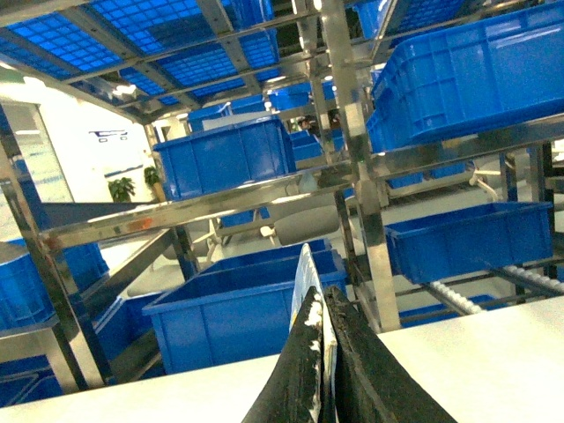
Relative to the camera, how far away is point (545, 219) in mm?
1056

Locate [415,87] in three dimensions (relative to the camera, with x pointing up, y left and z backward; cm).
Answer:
(22.3, -21.1, -60.6)

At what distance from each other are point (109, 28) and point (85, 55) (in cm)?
13.8

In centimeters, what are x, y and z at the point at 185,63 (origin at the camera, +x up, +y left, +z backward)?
(42.3, 28.9, -96.5)

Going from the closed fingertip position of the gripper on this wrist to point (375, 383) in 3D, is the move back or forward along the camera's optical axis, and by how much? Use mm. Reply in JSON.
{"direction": "back", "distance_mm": 35}

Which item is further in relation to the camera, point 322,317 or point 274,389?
point 322,317

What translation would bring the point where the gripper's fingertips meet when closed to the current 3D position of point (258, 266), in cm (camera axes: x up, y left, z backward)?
(-13.0, 11.2, -101.8)

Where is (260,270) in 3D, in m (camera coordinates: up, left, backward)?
(-0.166, 0.098, -1.118)

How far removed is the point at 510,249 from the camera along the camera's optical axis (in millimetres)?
1089

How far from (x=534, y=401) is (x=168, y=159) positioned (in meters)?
0.905

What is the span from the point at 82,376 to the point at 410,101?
0.890 m

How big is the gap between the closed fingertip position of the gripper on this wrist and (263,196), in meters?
0.584

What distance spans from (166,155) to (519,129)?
2.605ft

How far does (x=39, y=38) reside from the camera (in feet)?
2.527

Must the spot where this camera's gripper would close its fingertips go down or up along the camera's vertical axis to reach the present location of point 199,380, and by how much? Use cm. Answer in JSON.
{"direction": "down", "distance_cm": 30.1}

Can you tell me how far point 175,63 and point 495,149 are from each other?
2.653 ft

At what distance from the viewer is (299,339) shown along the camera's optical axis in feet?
0.246

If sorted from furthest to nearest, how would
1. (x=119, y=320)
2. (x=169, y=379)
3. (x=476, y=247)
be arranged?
(x=119, y=320), (x=476, y=247), (x=169, y=379)

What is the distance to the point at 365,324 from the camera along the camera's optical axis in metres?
0.080

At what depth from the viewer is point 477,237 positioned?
1088 mm

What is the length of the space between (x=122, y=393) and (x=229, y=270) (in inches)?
18.76

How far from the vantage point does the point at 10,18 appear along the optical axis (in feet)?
2.057

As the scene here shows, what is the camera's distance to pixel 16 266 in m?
0.803

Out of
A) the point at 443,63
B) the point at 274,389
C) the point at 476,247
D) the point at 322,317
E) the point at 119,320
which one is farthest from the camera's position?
the point at 119,320

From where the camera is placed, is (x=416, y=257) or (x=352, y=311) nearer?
(x=352, y=311)

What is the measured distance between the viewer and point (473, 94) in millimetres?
602

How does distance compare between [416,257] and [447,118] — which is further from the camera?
[416,257]
